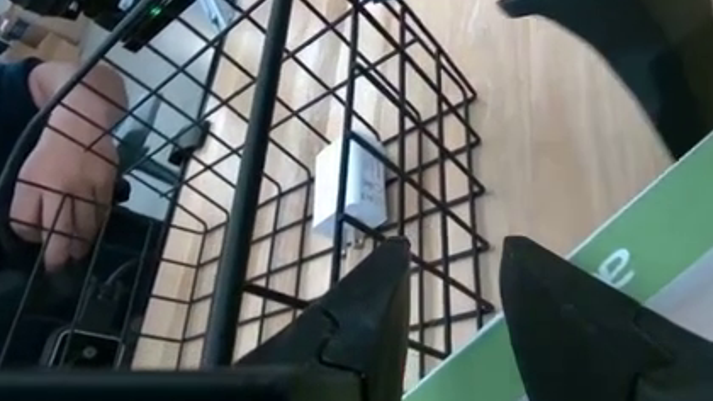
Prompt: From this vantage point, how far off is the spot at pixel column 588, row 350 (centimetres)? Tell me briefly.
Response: The camera sees the spot at pixel column 588, row 350 at a depth of 6.7 cm.

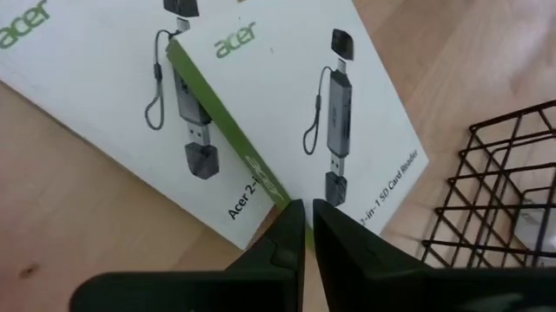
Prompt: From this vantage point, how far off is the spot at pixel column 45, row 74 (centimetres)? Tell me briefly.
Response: The camera sees the spot at pixel column 45, row 74 at a depth of 9.3 cm.

